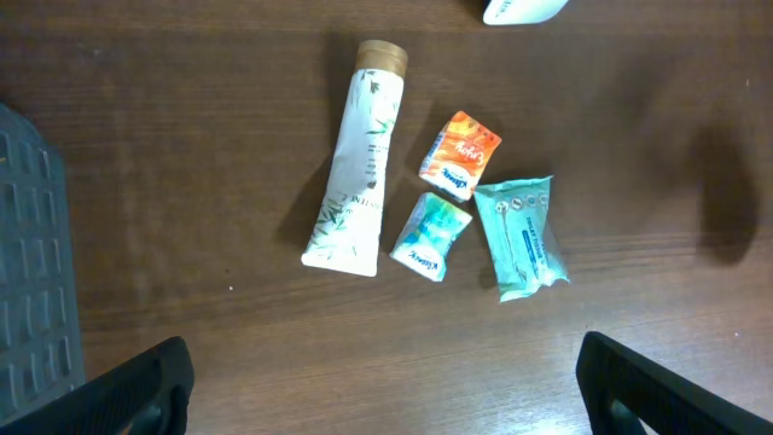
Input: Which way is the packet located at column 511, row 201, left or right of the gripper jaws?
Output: I'd say right.
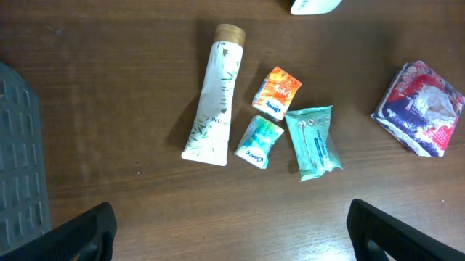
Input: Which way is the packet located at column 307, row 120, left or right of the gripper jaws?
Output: I'd say right.
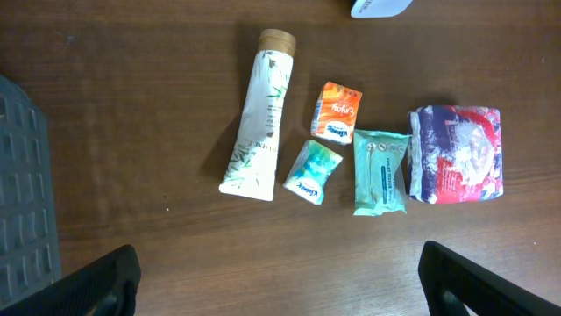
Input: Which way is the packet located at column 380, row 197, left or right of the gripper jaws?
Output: I'd say right.
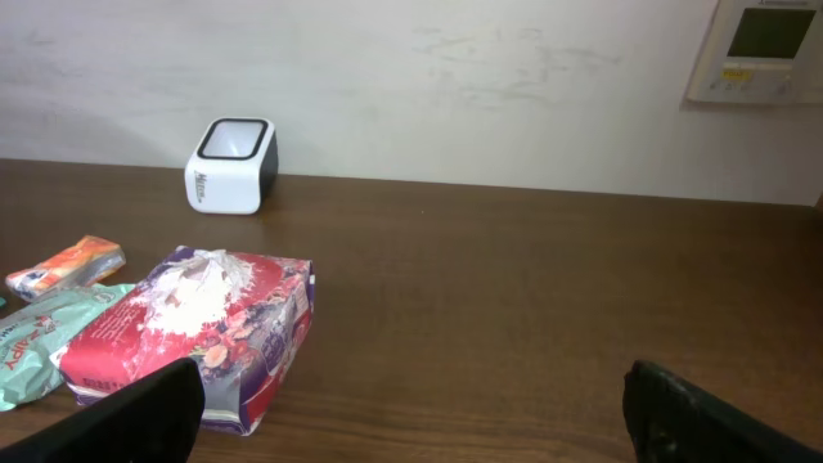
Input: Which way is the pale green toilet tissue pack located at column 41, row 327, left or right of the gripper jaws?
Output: I'd say left.
